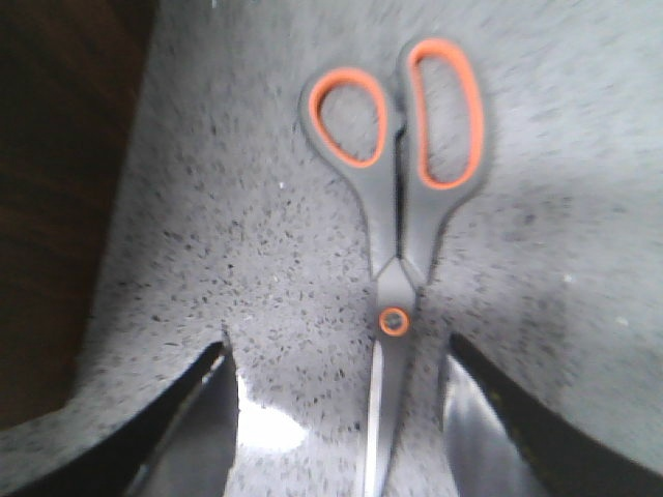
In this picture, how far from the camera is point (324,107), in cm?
Point (324,107) sits about 22 centimeters away.
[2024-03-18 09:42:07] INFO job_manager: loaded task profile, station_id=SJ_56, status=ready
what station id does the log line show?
the station id is SJ_56.
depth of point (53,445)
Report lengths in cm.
The camera is 21 centimeters from point (53,445).
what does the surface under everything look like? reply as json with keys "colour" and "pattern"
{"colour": "grey", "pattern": "speckled"}
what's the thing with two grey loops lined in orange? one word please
scissors
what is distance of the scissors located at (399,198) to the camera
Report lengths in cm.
Close to 21 centimeters.
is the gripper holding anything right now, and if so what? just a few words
nothing, the fingers are apart
